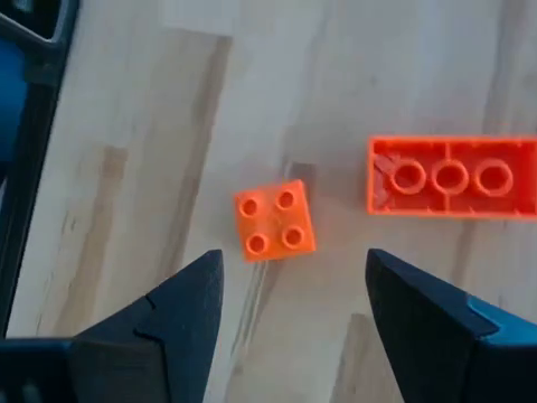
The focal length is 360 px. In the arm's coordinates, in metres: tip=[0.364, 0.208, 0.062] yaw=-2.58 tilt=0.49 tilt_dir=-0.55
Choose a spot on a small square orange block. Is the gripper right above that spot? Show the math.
Small square orange block: at (275, 219)
Going straight down, the gripper lands at: (318, 250)
Error right in the picture ≈ -0.016 m
Error up in the picture ≈ 0.014 m
Picture right, in the arm's axes = (cos(yaw), sin(yaw)) = (cos(-2.58), sin(-2.58)) = (-0.846, -0.533)
Picture up, in the arm's axes = (-sin(yaw), cos(yaw)) = (0.533, -0.846)
Move = error right · picture right + error up · picture up = -0.016 · (-0.846, -0.533) + 0.014 · (0.533, -0.846) = (0.021, -0.003) m
New position = tip + move = (0.364, 0.208) + (0.021, -0.003) = (0.385, 0.205) m
Distance to move = √(0.021² + (-0.003)²) = 0.021 m
Lined up (within 0.02 m)? 0.021 ≥ 0.02, so no
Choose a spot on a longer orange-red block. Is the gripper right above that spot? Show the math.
Longer orange-red block: at (455, 177)
Going straight down, the gripper lands at: (318, 250)
Error right in the picture ≈ 0.057 m
Error up in the picture ≈ 0.030 m
Picture right, in the arm's axes = (cos(yaw), sin(yaw)) = (cos(-2.58), sin(-2.58)) = (-0.846, -0.533)
Picture up, in the arm's axes = (-sin(yaw), cos(yaw)) = (0.533, -0.846)
Move = error right · picture right + error up · picture up = 0.057 · (-0.846, -0.533) + 0.030 · (0.533, -0.846) = (-0.032, -0.056) m
New position = tip + move = (0.364, 0.208) + (-0.032, -0.056) = (0.332, 0.152) m
Distance to move = √((-0.032)² + (-0.056)²) = 0.064 m
Lined up (within 0.02 m)? 0.064 ≥ 0.02, so no
